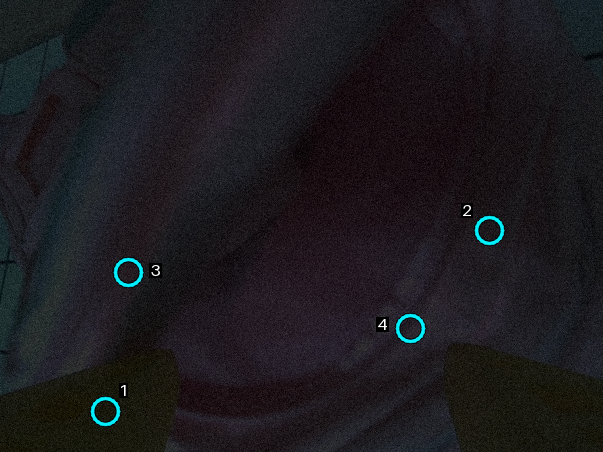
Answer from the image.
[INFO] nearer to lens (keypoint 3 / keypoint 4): Keypoint 3
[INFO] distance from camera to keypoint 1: 6.3 cm
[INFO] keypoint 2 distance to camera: 16.5 cm
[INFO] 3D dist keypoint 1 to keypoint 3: 3.6 cm
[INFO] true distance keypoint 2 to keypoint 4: 5.6 cm
